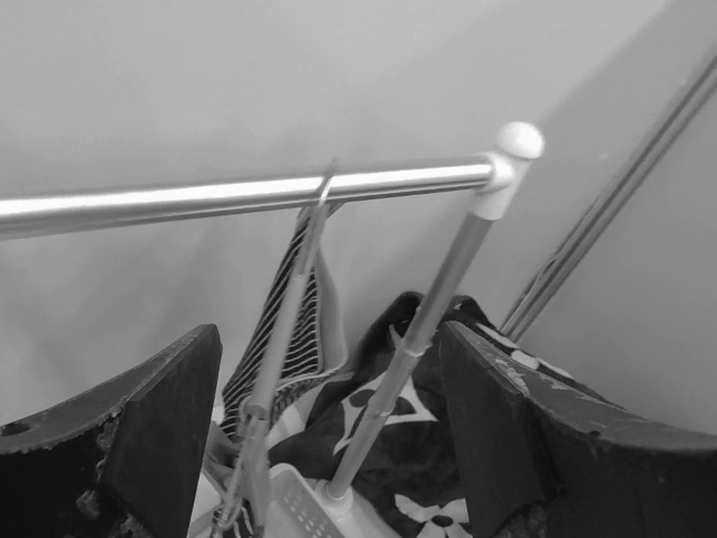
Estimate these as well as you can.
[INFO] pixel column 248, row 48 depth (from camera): 398 millimeters
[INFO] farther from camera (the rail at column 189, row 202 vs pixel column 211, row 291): pixel column 211, row 291
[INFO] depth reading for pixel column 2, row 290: 432 millimeters
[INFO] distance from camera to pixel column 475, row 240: 353 millimeters
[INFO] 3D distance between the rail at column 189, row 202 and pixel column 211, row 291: 384 millimeters
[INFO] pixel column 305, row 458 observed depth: 645 millimeters
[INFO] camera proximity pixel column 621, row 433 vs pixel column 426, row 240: pixel column 621, row 433
